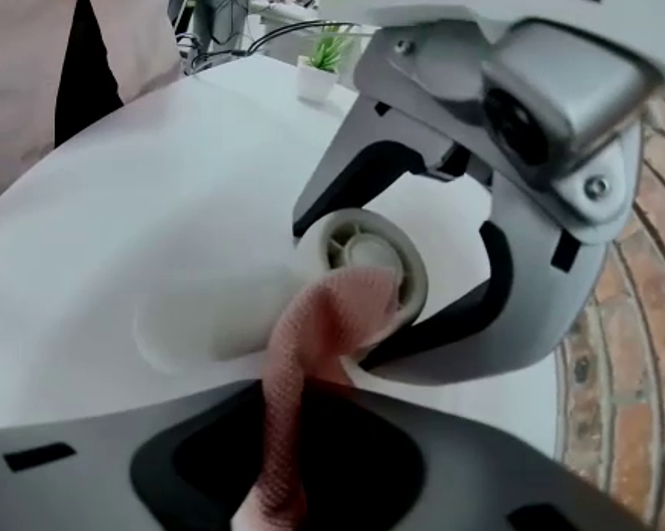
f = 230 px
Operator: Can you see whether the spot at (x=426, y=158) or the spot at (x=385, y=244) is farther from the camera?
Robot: the spot at (x=385, y=244)
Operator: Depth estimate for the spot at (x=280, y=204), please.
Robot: 16.0 cm
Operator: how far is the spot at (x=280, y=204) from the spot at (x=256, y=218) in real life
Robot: 2.4 cm
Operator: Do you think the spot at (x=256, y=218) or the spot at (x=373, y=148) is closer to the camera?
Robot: the spot at (x=373, y=148)
